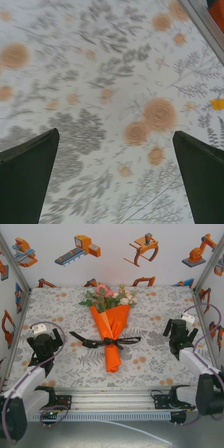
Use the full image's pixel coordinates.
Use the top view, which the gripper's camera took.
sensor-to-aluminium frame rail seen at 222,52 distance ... 27.4 centimeters
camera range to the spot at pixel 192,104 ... 25.2 centimeters
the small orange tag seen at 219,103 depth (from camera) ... 25.3 centimeters
